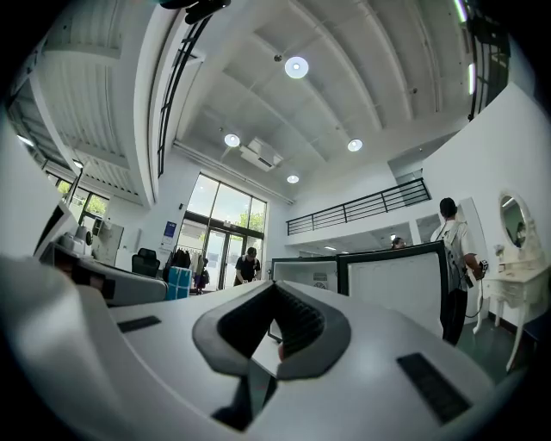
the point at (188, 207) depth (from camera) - 3.81 meters
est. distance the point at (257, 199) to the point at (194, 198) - 2.65 meters
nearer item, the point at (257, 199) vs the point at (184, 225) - the point at (184, 225)
